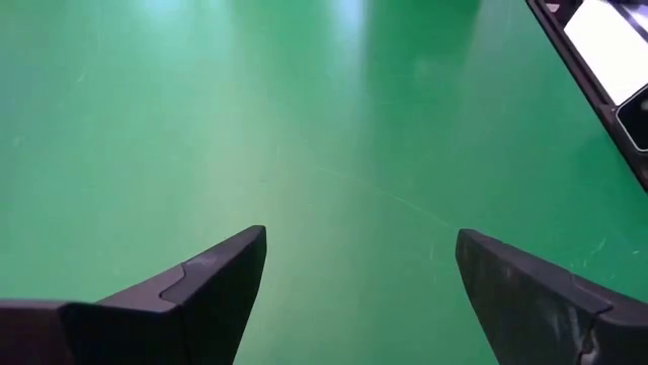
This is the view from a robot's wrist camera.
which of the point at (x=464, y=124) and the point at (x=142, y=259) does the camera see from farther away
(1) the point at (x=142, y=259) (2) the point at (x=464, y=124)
2

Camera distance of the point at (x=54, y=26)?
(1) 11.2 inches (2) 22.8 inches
1

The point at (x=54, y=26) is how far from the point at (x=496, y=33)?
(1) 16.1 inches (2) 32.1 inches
1

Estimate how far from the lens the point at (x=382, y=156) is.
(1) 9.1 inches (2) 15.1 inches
1

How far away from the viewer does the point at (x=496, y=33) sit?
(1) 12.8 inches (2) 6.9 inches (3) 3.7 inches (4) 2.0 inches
1

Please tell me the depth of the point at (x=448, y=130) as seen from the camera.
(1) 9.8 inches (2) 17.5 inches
1

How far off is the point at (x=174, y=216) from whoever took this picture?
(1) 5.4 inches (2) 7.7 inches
2

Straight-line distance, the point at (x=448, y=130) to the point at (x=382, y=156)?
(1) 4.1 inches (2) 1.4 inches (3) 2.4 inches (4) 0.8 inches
3

